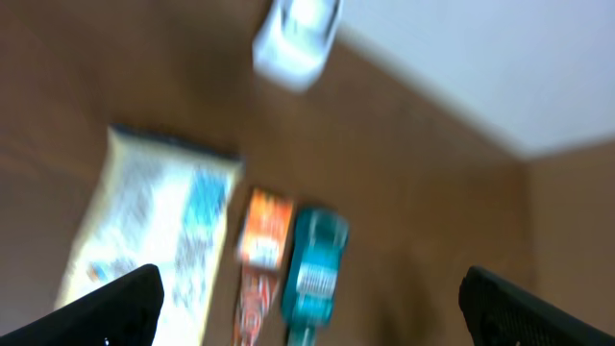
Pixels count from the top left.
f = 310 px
What's nearer the camera in this picture, the point at (380, 156) or the point at (237, 17)?
[A] the point at (380, 156) [B] the point at (237, 17)
[B] the point at (237, 17)

Checking: how far is the point at (380, 156) from the point at (286, 152)?
[A] 18 cm [B] 8 cm
[A] 18 cm

Report the depth value at the point at (206, 280).
[A] 22 cm [B] 31 cm [C] 45 cm
[B] 31 cm

Nearer to camera: the point at (536, 109), or the point at (72, 263)?
[A] the point at (536, 109) [B] the point at (72, 263)
[B] the point at (72, 263)

